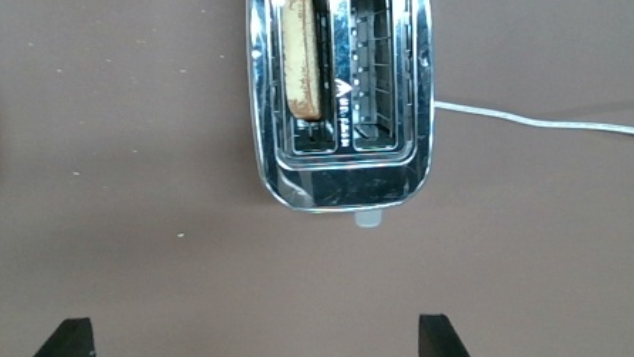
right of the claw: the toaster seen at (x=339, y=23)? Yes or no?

Yes.

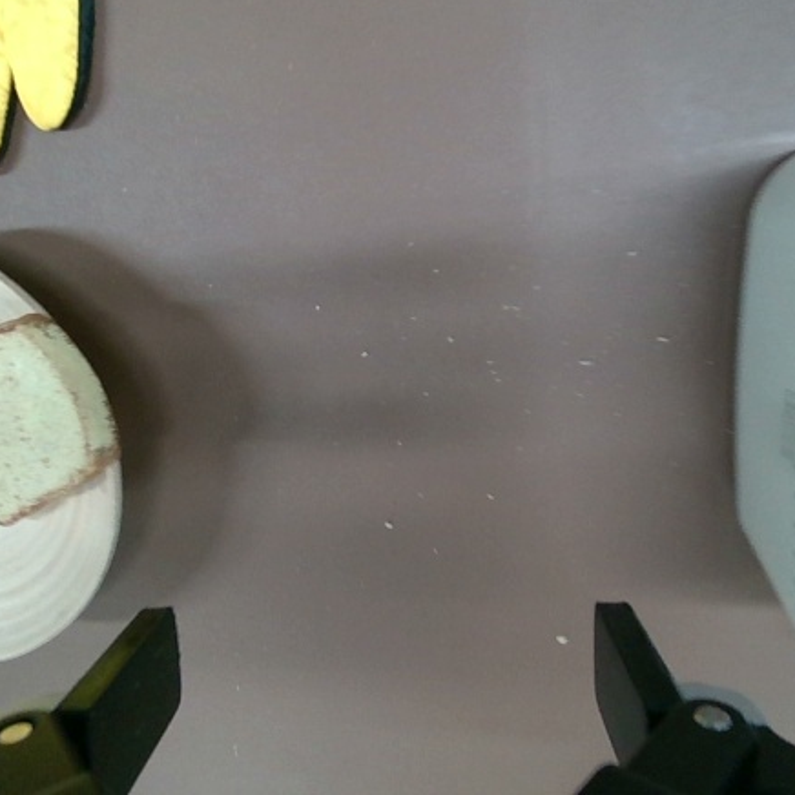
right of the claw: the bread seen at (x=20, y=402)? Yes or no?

No.

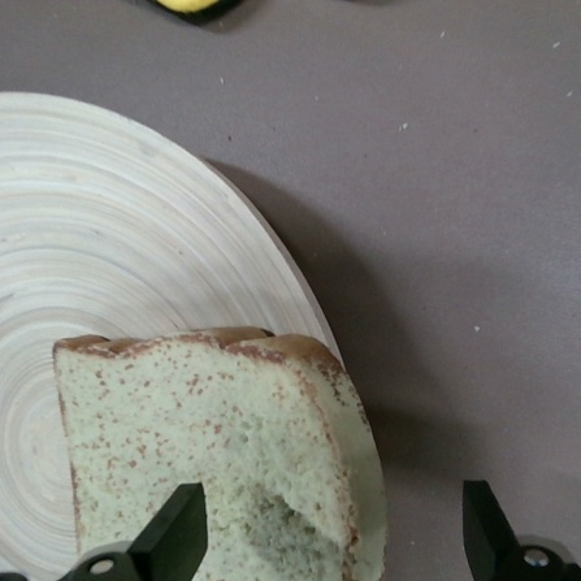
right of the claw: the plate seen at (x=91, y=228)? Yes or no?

No.

